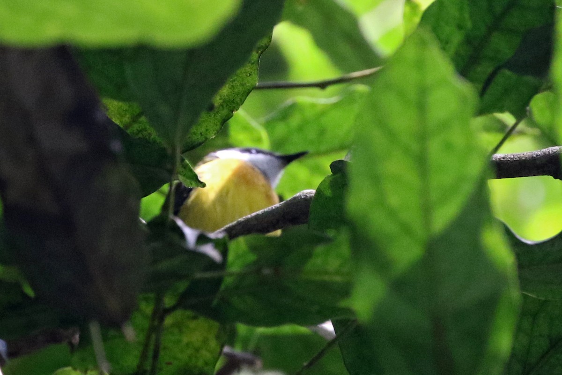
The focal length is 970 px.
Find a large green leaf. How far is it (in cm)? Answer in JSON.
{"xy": [284, 279], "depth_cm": 37.4}
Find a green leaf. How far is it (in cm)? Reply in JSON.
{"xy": [413, 151], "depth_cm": 33.2}
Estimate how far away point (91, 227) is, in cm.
32.7
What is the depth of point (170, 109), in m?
0.368
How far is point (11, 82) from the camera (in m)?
0.323
